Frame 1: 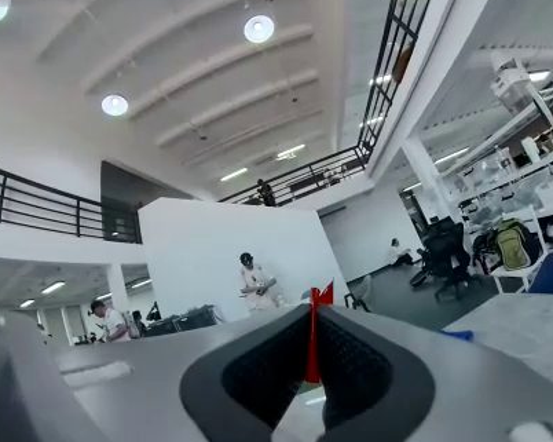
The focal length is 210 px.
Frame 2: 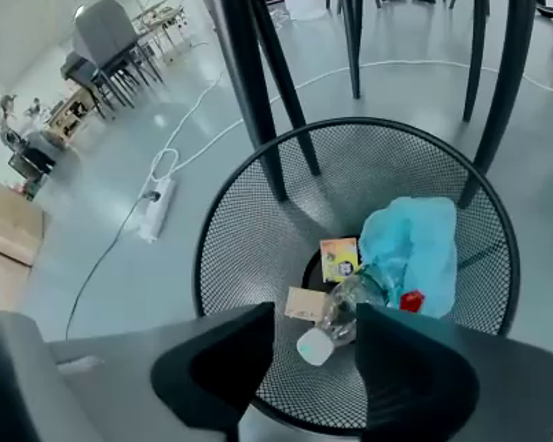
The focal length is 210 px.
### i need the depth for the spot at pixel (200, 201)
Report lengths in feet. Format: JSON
{"answer_ft": 2.0}

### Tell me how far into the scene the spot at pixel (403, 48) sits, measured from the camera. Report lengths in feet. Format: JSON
{"answer_ft": 2.1}

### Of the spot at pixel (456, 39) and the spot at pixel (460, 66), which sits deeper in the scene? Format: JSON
{"answer": "spot at pixel (456, 39)"}

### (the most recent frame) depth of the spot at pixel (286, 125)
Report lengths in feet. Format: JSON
{"answer_ft": 2.1}

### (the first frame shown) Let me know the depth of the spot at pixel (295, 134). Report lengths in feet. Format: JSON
{"answer_ft": 25.0}

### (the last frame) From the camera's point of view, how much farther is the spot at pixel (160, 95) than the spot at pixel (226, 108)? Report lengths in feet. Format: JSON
{"answer_ft": 1.6}

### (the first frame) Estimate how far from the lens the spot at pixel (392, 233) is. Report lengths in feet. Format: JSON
{"answer_ft": 16.6}

